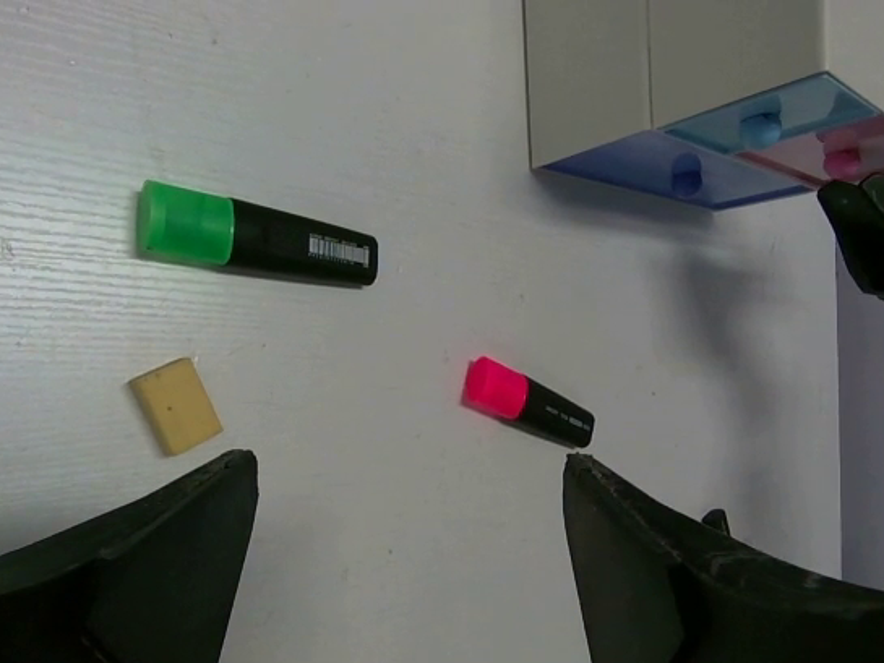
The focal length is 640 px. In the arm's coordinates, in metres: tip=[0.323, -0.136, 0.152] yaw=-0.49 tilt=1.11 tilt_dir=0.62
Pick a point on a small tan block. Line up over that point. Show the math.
Small tan block: at (172, 396)
Spot straight below the gripper: (189, 450)
Gap right in the image ≈ -0.012 m
Gap up in the image ≈ 0.020 m
Image right, in the arm's axes = (cos(yaw), sin(yaw)) = (cos(-0.49), sin(-0.49)) = (0.882, -0.471)
Image up, in the arm's axes = (-sin(yaw), cos(yaw)) = (0.471, 0.882)
Move = gap right * image right + gap up * image up = -0.012 * (0.882, -0.471) + 0.020 * (0.471, 0.882) = (-0.001, 0.023) m
Goal = tip + move = (0.323, -0.136) + (-0.001, 0.023) = (0.322, -0.113) m
Distance to move = sqrt((-0.001)^2 + 0.023^2) = 0.023 m
Lined up already (within 0.02 m)? 0.023 >= 0.02, so no
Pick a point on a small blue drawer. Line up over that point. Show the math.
Small blue drawer: at (815, 104)
Spot straight below the gripper: (189, 450)
Gap right in the image ≈ 0.231 m
Gap up in the image ≈ 0.158 m
Image right, in the arm's axes = (cos(yaw), sin(yaw)) = (cos(-0.49), sin(-0.49)) = (0.882, -0.471)
Image up, in the arm's axes = (-sin(yaw), cos(yaw)) = (0.471, 0.882)
Move = gap right * image right + gap up * image up = 0.231 * (0.882, -0.471) + 0.158 * (0.471, 0.882) = (0.278, 0.031) m
Goal = tip + move = (0.323, -0.136) + (0.278, 0.031) = (0.601, -0.105) m
Distance to move = sqrt(0.278^2 + 0.031^2) = 0.280 m
Lined up already (within 0.02 m)? 0.280 >= 0.02, so no
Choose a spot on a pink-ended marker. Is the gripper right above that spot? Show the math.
Pink-ended marker: at (497, 389)
Spot straight below the gripper: (189, 450)
Gap right in the image ≈ 0.157 m
Gap up in the image ≈ 0.028 m
Image right, in the arm's axes = (cos(yaw), sin(yaw)) = (cos(-0.49), sin(-0.49)) = (0.882, -0.471)
Image up, in the arm's axes = (-sin(yaw), cos(yaw)) = (0.471, 0.882)
Move = gap right * image right + gap up * image up = 0.157 * (0.882, -0.471) + 0.028 * (0.471, 0.882) = (0.152, -0.049) m
Goal = tip + move = (0.323, -0.136) + (0.152, -0.049) = (0.475, -0.185) m
Distance to move = sqrt(0.152^2 + (-0.049)^2) = 0.160 m
Lined up (within 0.02 m)? 0.160 >= 0.02, so no
